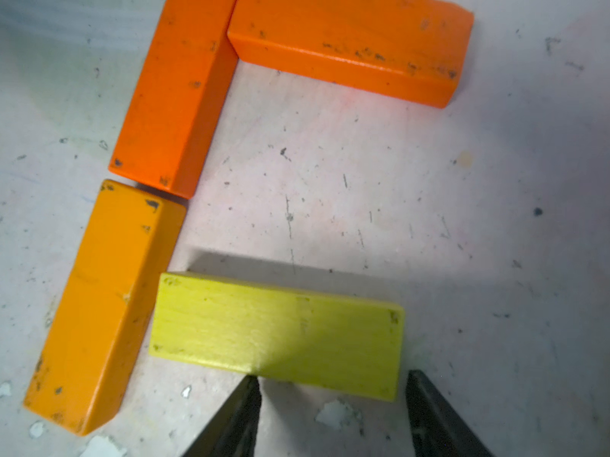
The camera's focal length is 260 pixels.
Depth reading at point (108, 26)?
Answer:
Roughly 5.4 in.
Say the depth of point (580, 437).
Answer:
The camera is 3.1 in from point (580, 437).
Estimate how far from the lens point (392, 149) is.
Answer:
Approximately 4.0 in.
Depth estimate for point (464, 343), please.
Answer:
3.5 in from the camera.
